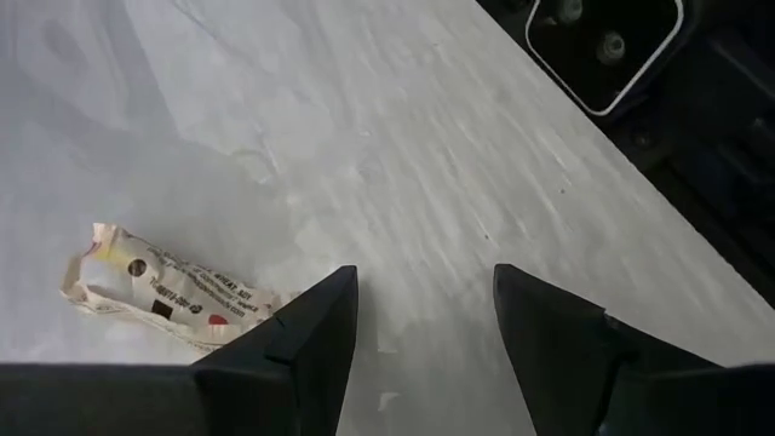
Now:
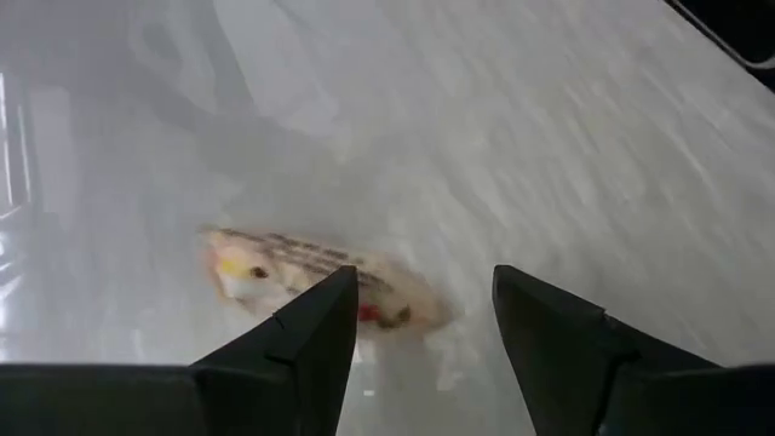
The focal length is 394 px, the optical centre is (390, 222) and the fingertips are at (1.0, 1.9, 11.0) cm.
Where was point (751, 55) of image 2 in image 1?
[590, 104]
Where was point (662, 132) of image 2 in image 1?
[519, 170]
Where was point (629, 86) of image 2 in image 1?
[491, 124]
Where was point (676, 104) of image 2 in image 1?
[532, 145]
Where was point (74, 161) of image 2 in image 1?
out of view
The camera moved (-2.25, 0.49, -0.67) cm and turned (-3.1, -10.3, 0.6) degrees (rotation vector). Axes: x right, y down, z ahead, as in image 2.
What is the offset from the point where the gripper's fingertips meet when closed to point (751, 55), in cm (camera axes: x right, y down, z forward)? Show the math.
Same point in image 1: (590, 104)
Lens distortion: small
Corrected for the turn = (590, 104) rotated by (3.1, 10.3, -0.6) degrees = (693, 62)
Disparity in x = 693 - 751 = -58 px
Pixels from centre = 693 - 390 = 303 px
Depth = (focal length × move right - pixels from centre × move ahead) / disparity = (394 × (-2.25) - 303 × (-0.67)) / (-58) = (-886.5 - (-203.01)) / (-58) = -683.49 / (-58) = 11.8 cm
Right of the camera = (x - centre x) × depth / focal length = (751 - 390) × 11.8 / 394 = 10.8 cm
Down from the camera = (y - centre y) × depth / focal length = (55 - 222) × 11.8 / 394 = -5.0 cm
Offset = (right, down, depth) - fingertips = (10.8, -5.0, 11.8) - (1.0, 1.9, 11.0) = (9.8, -6.9, 0.8) cm
If I closed now, would that point be between the fingertips? no
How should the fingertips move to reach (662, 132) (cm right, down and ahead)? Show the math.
Same point in image 1: (519, 170)
Lens distortion: small
Corrected for the turn = (519, 170) rotated by (3.1, 10.3, -0.6) degrees = (604, 141)
Disparity in x = 604 - 662 = -58 px
Pixels from centre = 604 - 390 = 214 px
Depth = (focal length × move right - pixels from centre × move ahead) / disparity = (394 × (-2.25) - 214 × (-0.67)) / (-58) = (-886.5 - (-143.38)) / (-58) = -743.12 / (-58) = 12.8 cm
Right of the camera ≈ 9.0 cm
Down from the camera ≈ -3.0 cm
Offset = (right, down, depth) - fingertips = (9.0, -3.0, 12.8) - (1.0, 1.9, 11.0) = (8.0, -4.9, 1.8) cm
If I closed now, would that point be between the fingertips? no
